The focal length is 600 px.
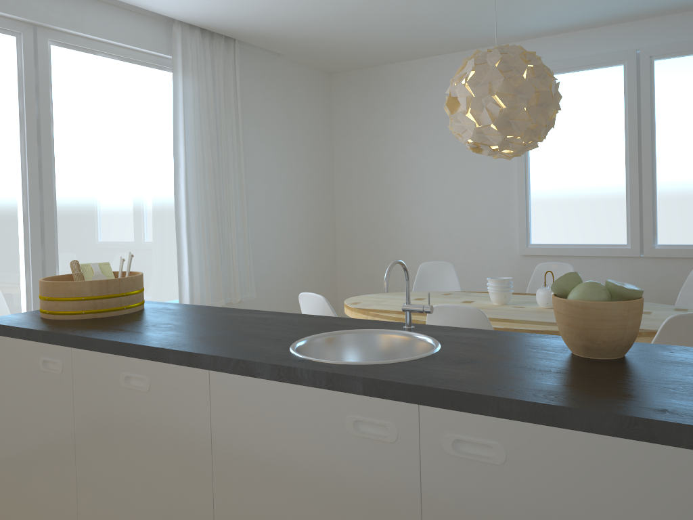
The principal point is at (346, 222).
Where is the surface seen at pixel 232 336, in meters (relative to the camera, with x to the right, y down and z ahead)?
(-0.34, 0.34, 1.79)

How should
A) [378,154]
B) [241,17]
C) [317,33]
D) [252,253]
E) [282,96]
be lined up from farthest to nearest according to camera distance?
[378,154], [282,96], [252,253], [317,33], [241,17]

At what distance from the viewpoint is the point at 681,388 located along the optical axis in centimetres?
117

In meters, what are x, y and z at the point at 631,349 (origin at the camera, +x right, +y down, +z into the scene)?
(0.71, 0.32, 1.49)

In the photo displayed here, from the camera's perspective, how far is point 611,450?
104 centimetres

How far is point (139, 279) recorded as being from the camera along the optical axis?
233cm

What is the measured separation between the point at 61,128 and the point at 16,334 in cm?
202

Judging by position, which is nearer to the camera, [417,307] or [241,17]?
[417,307]

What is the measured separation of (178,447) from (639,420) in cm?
117

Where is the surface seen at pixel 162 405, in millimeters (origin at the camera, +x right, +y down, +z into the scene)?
(-511, 509, 1661)

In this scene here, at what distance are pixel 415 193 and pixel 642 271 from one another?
202 centimetres

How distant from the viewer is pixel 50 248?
3597mm

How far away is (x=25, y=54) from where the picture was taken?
3.48m

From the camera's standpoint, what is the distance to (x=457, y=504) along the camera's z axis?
1.20m

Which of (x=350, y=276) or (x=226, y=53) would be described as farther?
(x=350, y=276)

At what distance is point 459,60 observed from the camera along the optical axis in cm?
535

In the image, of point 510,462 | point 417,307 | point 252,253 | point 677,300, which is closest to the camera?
point 510,462

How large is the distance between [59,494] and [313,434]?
1.09m

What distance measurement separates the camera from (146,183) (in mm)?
4238

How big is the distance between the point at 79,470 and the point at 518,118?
8.31 feet

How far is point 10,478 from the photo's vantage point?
2095 mm

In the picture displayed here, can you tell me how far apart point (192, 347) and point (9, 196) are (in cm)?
238

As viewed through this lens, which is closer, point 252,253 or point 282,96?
point 252,253
